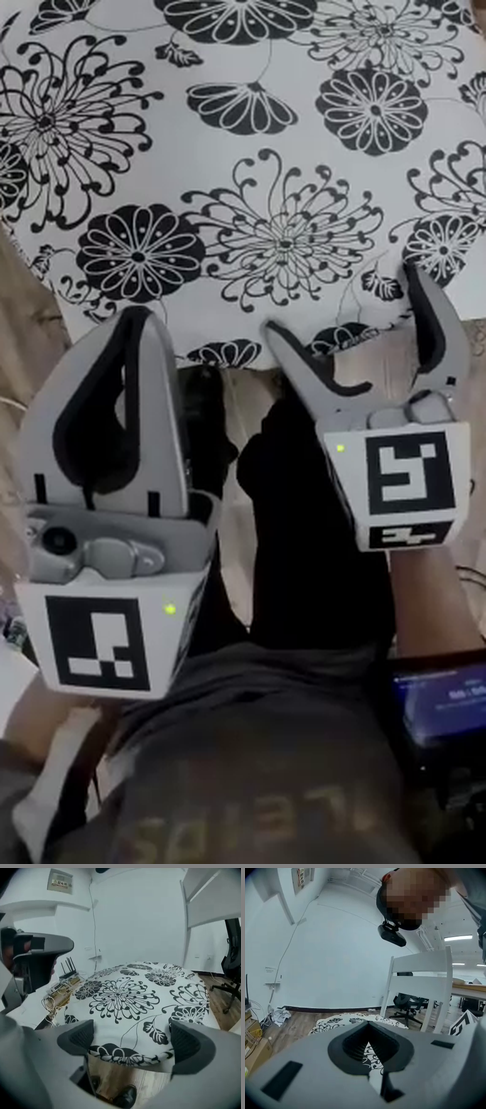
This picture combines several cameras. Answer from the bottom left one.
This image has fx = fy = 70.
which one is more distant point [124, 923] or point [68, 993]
point [124, 923]
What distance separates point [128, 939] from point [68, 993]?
approx. 1146 mm
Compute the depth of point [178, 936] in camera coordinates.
approx. 707 mm
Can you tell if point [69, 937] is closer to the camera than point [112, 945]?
yes
